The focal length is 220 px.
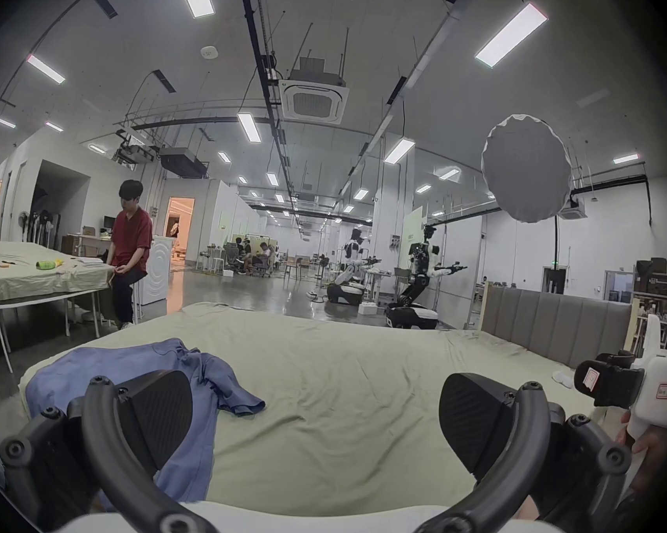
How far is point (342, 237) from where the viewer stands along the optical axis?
8.296m

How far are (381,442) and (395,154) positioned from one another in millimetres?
5309

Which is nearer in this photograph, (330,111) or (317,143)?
(330,111)

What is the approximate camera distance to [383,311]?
404.3cm

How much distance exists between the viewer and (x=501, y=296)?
127.4cm

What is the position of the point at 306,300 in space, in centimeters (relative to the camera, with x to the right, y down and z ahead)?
(-53.3, 69.2, 439.4)

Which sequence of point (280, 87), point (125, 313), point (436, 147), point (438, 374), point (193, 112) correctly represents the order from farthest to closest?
point (436, 147), point (193, 112), point (280, 87), point (125, 313), point (438, 374)

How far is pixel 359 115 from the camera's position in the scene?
5.576m

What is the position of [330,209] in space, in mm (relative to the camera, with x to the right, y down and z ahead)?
(-119, -2275, 8723)

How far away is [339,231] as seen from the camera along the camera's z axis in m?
8.271

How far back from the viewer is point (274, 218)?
809.9cm

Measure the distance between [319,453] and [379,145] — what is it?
8.151 m

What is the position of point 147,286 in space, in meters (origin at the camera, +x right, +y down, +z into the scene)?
(-2.150, 0.234, 1.971)

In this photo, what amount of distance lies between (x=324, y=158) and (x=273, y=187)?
2253mm

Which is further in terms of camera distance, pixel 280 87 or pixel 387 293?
pixel 387 293

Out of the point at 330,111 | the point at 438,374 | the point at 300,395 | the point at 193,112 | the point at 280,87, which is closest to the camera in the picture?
the point at 300,395

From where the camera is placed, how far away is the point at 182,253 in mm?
6532

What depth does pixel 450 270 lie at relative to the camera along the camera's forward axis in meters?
2.791

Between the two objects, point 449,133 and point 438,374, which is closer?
point 438,374

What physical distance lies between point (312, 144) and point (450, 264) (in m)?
6.466

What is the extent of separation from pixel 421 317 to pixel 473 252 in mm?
1271

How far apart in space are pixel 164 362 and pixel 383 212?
6.847 m

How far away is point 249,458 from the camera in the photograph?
25.8 centimetres
